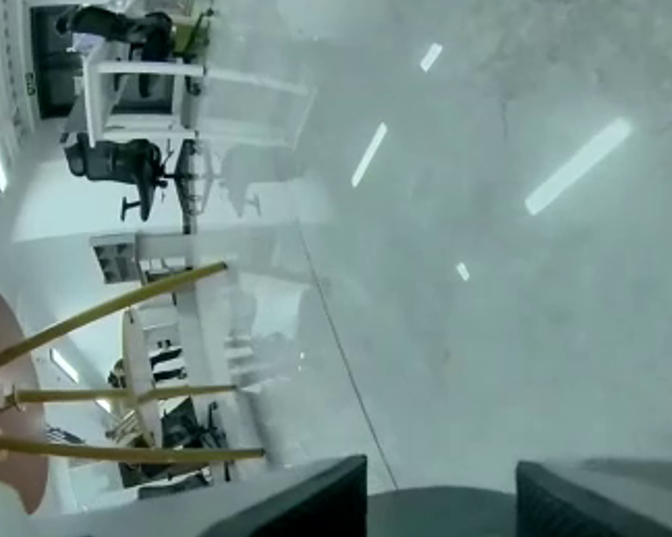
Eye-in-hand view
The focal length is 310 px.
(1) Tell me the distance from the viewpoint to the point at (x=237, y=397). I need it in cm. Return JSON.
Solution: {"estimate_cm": 110.6}
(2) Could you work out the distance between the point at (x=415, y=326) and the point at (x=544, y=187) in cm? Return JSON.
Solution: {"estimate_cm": 10.0}
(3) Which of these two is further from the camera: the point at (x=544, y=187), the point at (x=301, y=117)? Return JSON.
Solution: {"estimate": "point at (x=301, y=117)"}
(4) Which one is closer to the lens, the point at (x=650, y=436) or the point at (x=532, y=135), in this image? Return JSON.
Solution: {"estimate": "point at (x=650, y=436)"}
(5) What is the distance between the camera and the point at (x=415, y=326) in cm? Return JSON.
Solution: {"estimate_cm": 16.7}
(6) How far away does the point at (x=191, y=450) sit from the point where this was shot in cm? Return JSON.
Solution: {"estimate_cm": 73.8}
